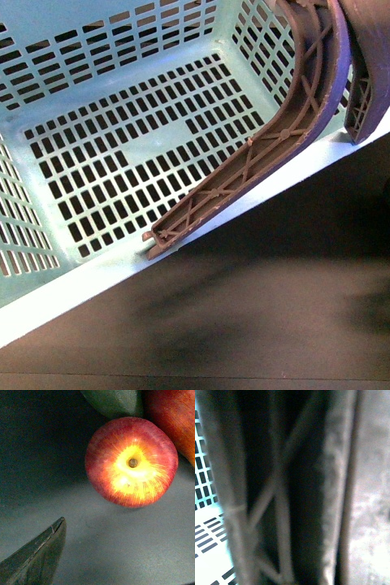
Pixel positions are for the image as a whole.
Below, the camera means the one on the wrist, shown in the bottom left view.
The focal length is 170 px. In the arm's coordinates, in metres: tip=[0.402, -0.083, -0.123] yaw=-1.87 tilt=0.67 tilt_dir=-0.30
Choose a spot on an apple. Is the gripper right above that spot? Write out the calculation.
Apple: pixel (132, 462)
Going straight down, the gripper lands at: (126, 518)
Error right in the image: about 0.001 m
Error up in the image: about 0.047 m
Image right, in the arm's axes = (cos(yaw), sin(yaw)) = (cos(-1.87), sin(-1.87)) = (-0.295, -0.956)
Image up, in the arm's axes = (-sin(yaw), cos(yaw)) = (0.956, -0.295)
Move = error right * image right + error up * image up = 0.001 * (-0.295, -0.956) + 0.047 * (0.956, -0.295) = (0.045, -0.015) m
Target = tip + move = (0.402, -0.083) + (0.045, -0.015) = (0.447, -0.098) m
Length of the move = sqrt(0.045^2 + (-0.015)^2) = 0.047 m
Lined up (within 0.02 m)? 0.047 >= 0.02, so no
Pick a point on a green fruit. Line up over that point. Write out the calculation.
Green fruit: pixel (112, 398)
Going straight down, the gripper lands at: (126, 518)
Error right in the image: about -0.016 m
Error up in the image: about 0.113 m
Image right, in the arm's axes = (cos(yaw), sin(yaw)) = (cos(-1.87), sin(-1.87)) = (-0.295, -0.956)
Image up, in the arm's axes = (-sin(yaw), cos(yaw)) = (0.956, -0.295)
Move = error right * image right + error up * image up = -0.016 * (-0.295, -0.956) + 0.113 * (0.956, -0.295) = (0.113, -0.018) m
Target = tip + move = (0.402, -0.083) + (0.113, -0.018) = (0.515, -0.101) m
Length of the move = sqrt(0.113^2 + (-0.018)^2) = 0.114 m
Lined up before moving (within 0.02 m)? 0.114 >= 0.02, so no
